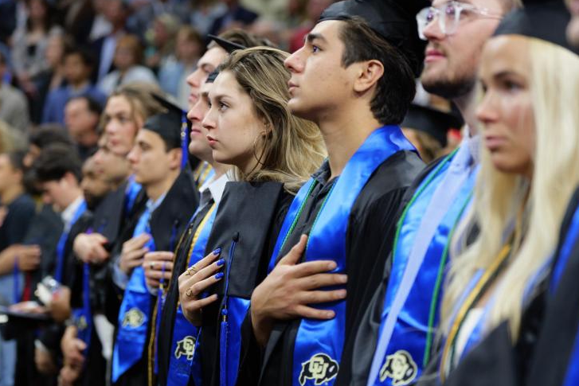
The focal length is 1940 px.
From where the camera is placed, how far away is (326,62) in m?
6.69

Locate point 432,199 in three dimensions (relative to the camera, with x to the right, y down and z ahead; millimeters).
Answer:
(399, 18, 5434)

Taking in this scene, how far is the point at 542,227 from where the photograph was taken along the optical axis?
3.89m

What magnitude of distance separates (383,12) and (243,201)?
1.19 meters

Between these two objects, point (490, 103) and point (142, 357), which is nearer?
point (490, 103)

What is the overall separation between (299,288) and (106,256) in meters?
5.20

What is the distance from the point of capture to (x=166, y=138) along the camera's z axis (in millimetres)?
10414

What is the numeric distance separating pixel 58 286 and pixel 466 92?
25.6 feet

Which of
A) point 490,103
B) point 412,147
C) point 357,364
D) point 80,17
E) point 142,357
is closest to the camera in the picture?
point 490,103

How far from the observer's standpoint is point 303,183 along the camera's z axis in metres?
7.68

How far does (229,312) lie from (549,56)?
3531mm

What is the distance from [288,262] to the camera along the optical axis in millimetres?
6476

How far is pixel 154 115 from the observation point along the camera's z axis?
11.5 m

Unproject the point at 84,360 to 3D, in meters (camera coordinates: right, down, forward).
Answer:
(-1.24, 1.01, 11.71)

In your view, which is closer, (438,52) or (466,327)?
(466,327)

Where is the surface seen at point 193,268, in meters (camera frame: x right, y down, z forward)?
(-0.39, 0.31, 7.87)

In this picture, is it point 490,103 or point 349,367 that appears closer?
point 490,103

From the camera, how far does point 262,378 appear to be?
21.4 ft

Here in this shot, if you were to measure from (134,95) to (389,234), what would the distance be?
6040 millimetres

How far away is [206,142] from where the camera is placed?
891 cm

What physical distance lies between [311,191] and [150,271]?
2.63 meters

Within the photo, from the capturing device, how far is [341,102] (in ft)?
21.8

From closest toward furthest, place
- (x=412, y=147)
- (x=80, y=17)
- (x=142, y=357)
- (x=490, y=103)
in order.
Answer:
(x=490, y=103)
(x=412, y=147)
(x=142, y=357)
(x=80, y=17)
